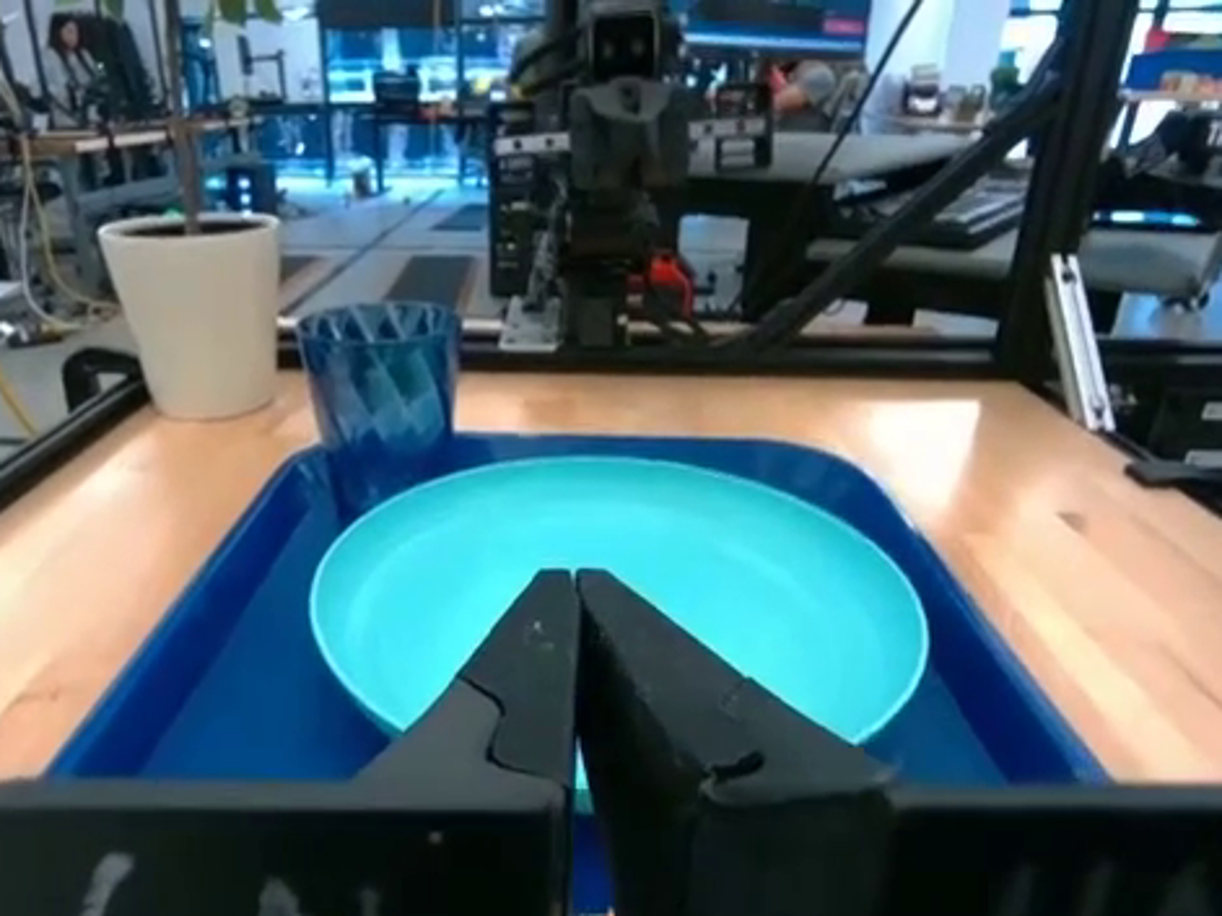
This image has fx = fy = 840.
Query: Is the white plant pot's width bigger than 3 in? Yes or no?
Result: Yes.
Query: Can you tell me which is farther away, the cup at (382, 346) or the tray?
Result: The cup, it's more distant.
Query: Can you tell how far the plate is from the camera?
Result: About 16.3 in.
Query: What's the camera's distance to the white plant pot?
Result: Around 23.0 in.
